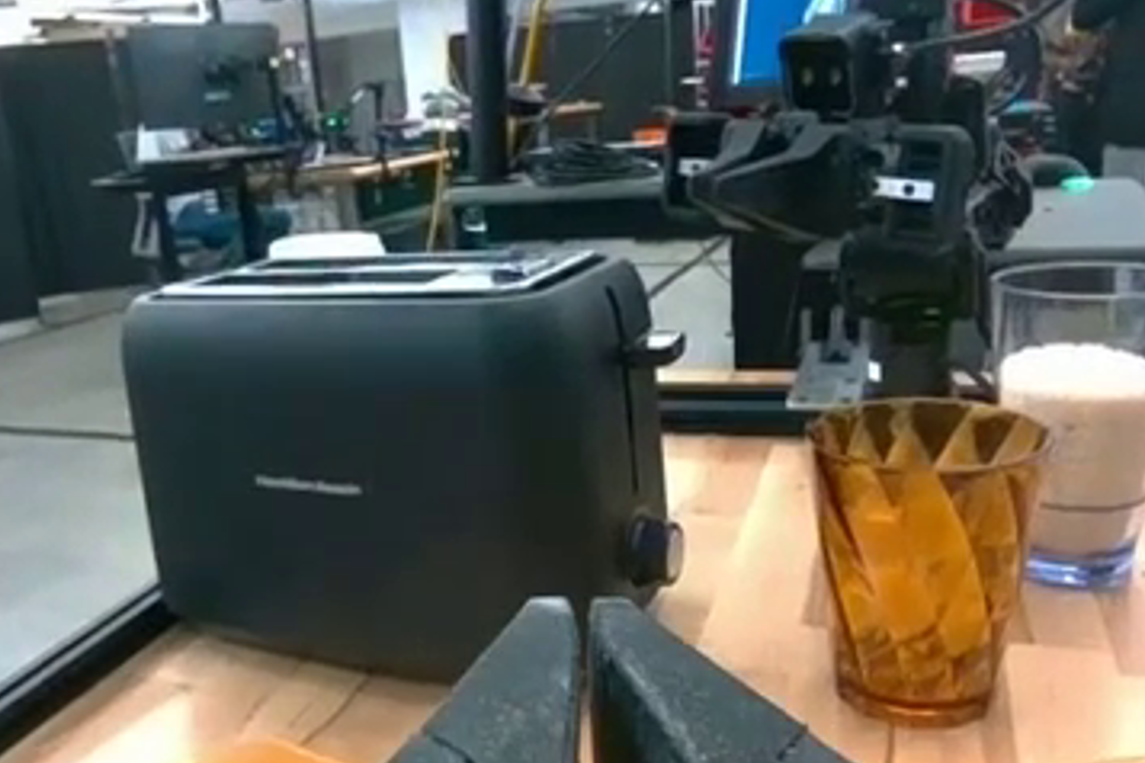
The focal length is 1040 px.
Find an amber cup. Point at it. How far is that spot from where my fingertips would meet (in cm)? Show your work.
Where the fingertips would meet: at (583, 641), depth ≈ 11.0 cm
Amber cup: at (931, 674), depth ≈ 40.6 cm
Forward = object depth - fingertip depth = 40.6 - 11.0 = 29.6 cm
Right of the fingertips ≈ 16.4 cm
Down from the fingertips ≈ 6.5 cm
Straight-line distance = sqrt(forward^2 + right^2 + down^2) = sqrt(29.6^2 + 16.4^2 + 6.5^2) = 34.5 cm
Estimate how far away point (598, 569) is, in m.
0.44
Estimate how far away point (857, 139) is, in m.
0.53
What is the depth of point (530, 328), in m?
0.40
